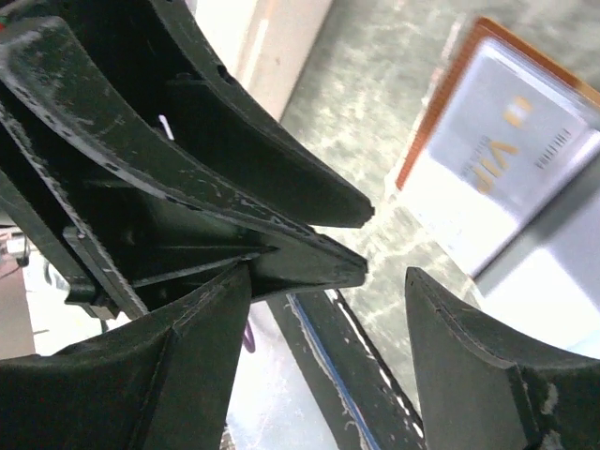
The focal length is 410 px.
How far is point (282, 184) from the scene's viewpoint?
0.17 meters

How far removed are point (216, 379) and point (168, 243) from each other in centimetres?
5.5

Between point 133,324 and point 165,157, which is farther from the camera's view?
point 165,157

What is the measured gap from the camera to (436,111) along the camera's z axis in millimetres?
202

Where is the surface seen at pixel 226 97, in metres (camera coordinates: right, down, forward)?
(-0.026, -0.045, 0.148)

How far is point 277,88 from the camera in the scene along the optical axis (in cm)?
34.6

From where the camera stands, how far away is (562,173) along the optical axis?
0.14m

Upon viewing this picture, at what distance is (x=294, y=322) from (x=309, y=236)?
285 mm

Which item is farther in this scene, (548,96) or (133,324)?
(548,96)

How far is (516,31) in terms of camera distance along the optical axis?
0.17 meters

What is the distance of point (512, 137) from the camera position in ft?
0.53

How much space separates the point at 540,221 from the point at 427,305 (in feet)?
0.28

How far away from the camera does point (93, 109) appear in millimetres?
104

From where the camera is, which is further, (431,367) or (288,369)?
(288,369)

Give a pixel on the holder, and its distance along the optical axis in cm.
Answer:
[434, 121], 20.4 cm

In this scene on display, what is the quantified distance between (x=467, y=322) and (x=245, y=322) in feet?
0.26

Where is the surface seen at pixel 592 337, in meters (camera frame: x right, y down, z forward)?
(0.112, 0.043, 0.144)

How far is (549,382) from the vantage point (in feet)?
0.14
